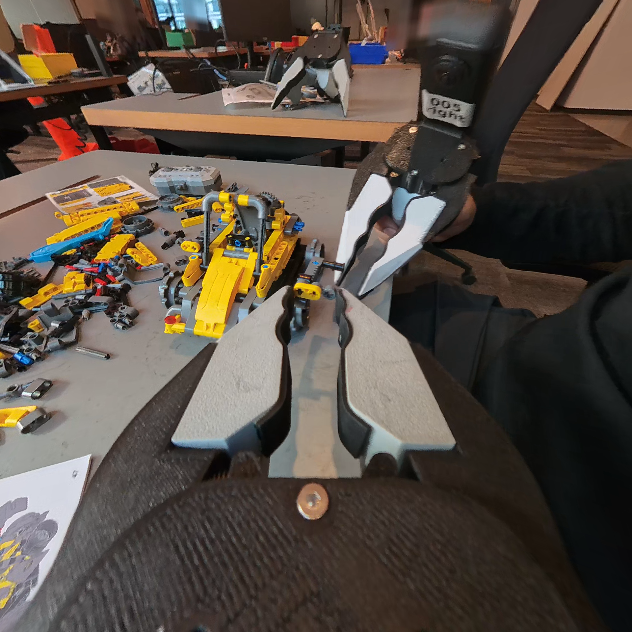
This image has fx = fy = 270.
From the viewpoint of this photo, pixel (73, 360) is 21.7 cm away.
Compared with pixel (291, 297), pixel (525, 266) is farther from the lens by 23.5 cm.
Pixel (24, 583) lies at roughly 12.6 cm from the camera.
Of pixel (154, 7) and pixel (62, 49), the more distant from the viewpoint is pixel (154, 7).
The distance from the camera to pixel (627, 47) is 336.5 cm.
